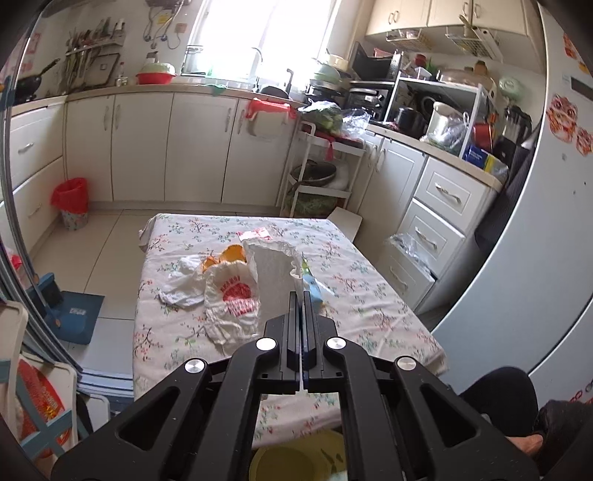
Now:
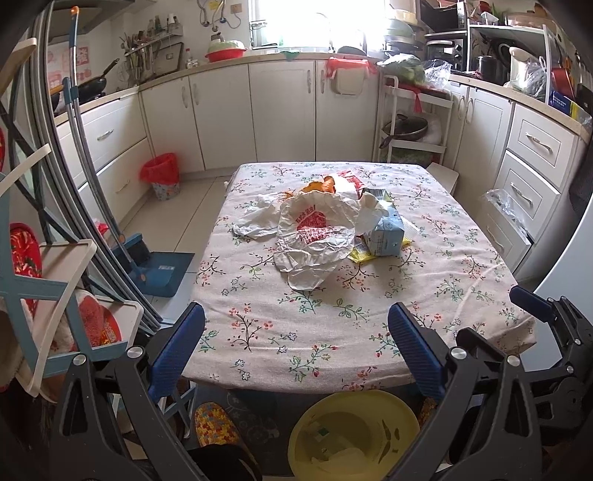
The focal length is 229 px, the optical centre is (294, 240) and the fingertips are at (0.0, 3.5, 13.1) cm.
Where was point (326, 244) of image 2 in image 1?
[255, 317]
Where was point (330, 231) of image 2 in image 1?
[256, 303]
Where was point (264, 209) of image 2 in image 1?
[189, 277]
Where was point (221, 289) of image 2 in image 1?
[163, 364]
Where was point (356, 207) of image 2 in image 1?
[276, 276]
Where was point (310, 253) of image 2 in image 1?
[241, 326]
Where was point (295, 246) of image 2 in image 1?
[224, 318]
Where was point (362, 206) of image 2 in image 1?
[281, 275]
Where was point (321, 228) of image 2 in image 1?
[247, 299]
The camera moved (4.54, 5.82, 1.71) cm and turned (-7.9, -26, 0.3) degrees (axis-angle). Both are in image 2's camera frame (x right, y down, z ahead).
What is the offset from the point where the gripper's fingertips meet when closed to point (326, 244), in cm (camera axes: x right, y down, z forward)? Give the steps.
Match in image 1: (255, 317)
Lens distortion: too large to triangulate
Depth ≈ 28.0 cm
Right of the camera = (x - centre x) * depth / focal length = (326 - 294) * 28.0 / 229 = 3.9 cm
Down from the camera = (y - centre y) * depth / focal length = (244 - 240) * 28.0 / 229 = 0.5 cm
Offset = (right, down, depth) - fingertips = (3.9, 0.5, 28.0) - (0.0, 3.5, 13.1) = (3.9, -3.0, 14.9) cm
Is that point where the fingertips would close? no
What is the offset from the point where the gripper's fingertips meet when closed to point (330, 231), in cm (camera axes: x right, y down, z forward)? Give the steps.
Match in image 1: (256, 303)
Lens distortion: too large to triangulate
Depth ≈ 29.6 cm
Right of the camera = (x - centre x) * depth / focal length = (330 - 294) * 29.6 / 229 = 4.7 cm
Down from the camera = (y - centre y) * depth / focal length = (231 - 240) * 29.6 / 229 = -1.2 cm
Offset = (right, down, depth) - fingertips = (4.7, -1.2, 29.6) - (0.0, 3.5, 13.1) = (4.7, -4.7, 16.5) cm
Is that point where the fingertips would close? no
